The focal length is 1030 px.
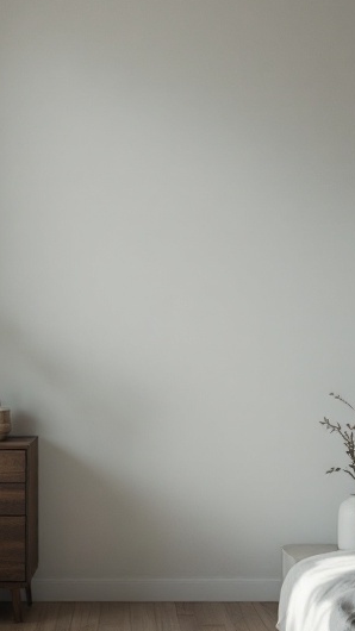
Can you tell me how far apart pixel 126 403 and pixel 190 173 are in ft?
3.35

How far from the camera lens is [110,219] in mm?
4443

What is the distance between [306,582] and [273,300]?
152 cm

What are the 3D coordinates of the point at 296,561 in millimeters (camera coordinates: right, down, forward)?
(471, 979, 4108)

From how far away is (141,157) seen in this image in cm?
444

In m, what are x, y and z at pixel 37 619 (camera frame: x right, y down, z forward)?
(-0.56, 1.23, 4.10)

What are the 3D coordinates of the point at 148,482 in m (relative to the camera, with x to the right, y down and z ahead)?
(-0.13, 0.72, 4.43)

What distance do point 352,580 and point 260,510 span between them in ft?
4.97

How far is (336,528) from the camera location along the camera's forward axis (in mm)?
4464

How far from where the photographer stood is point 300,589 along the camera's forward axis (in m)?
3.27

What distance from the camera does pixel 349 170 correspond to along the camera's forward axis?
4.50 metres

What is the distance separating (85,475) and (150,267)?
939mm

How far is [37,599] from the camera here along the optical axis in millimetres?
4389

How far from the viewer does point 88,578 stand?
441 cm

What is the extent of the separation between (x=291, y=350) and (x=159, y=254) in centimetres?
70

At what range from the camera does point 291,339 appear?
14.7 ft

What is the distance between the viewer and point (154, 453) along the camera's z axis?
4438mm

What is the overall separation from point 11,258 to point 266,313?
112cm
